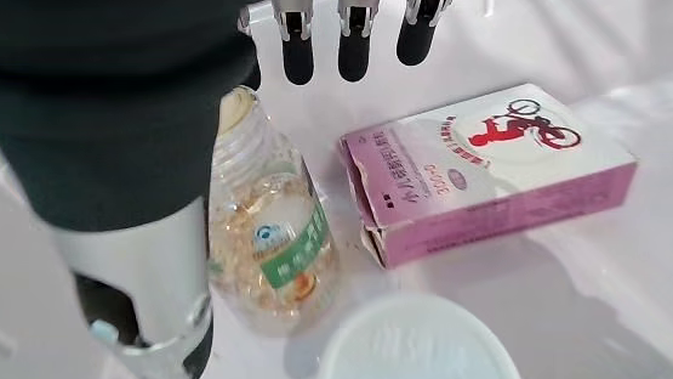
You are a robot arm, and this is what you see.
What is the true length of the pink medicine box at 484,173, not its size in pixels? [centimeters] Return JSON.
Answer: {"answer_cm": 11.2}
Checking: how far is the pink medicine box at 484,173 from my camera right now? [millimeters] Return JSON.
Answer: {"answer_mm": 165}
